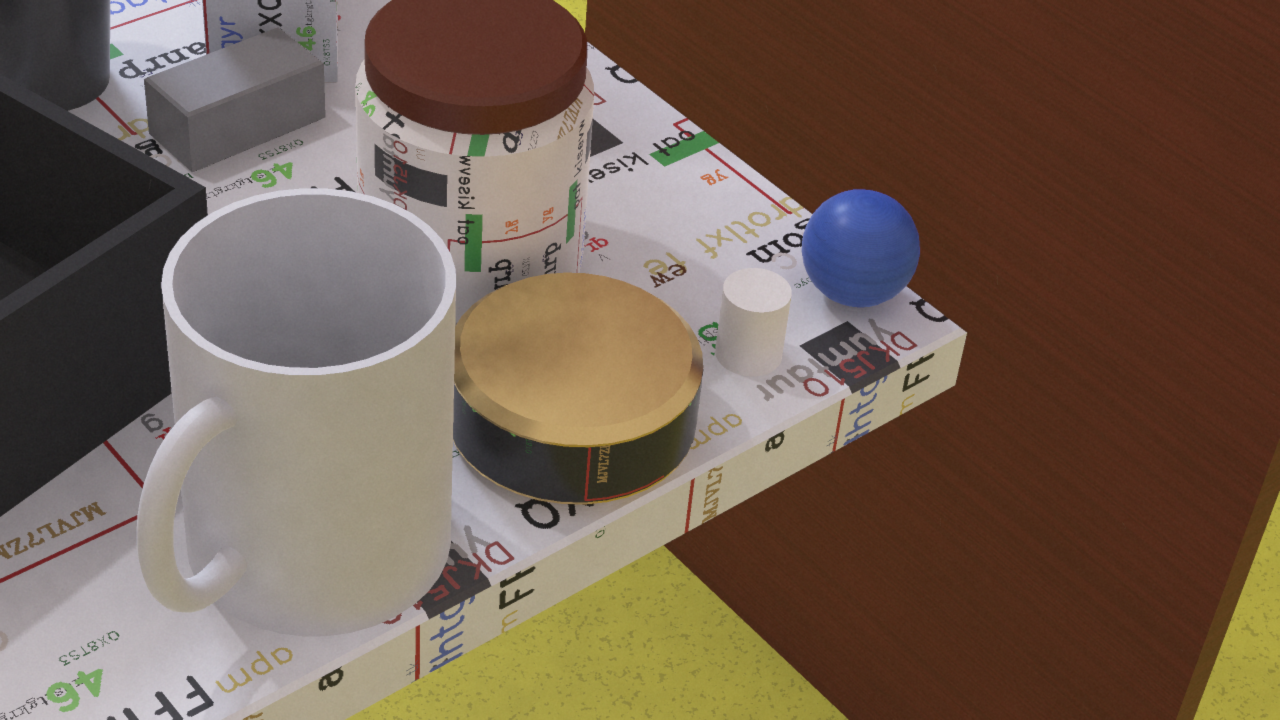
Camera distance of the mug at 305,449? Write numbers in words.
sixty-two centimetres

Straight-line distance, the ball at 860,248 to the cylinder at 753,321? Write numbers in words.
five centimetres

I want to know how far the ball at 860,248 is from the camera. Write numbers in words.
seventy-eight centimetres

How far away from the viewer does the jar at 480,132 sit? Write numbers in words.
seventy-two centimetres

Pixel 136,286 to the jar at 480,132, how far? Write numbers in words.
twelve centimetres

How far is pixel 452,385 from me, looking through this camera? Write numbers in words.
sixty-five centimetres

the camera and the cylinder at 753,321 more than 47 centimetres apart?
yes

